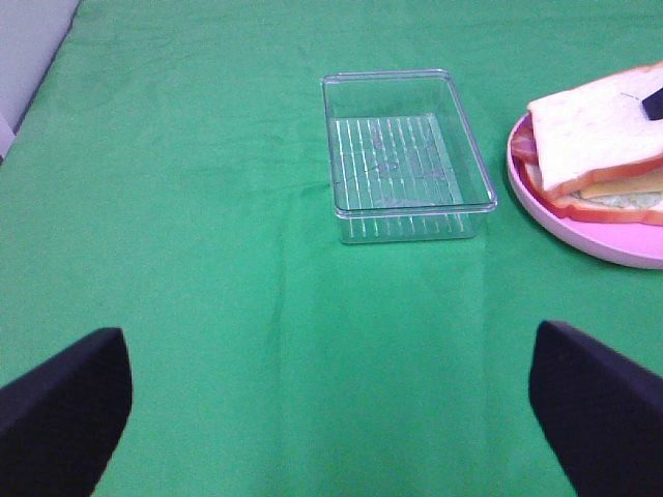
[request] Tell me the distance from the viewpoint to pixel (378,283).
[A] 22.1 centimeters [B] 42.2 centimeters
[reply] [B]
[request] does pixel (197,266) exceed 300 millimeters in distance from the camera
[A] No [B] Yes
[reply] [B]
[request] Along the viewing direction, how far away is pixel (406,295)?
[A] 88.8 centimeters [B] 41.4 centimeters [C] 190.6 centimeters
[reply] [B]
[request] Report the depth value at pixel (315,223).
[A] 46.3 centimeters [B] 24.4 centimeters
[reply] [A]
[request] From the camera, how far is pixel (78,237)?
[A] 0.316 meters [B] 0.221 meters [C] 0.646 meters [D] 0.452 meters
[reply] [D]
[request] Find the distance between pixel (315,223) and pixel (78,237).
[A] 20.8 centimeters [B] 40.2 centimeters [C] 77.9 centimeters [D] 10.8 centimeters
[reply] [A]
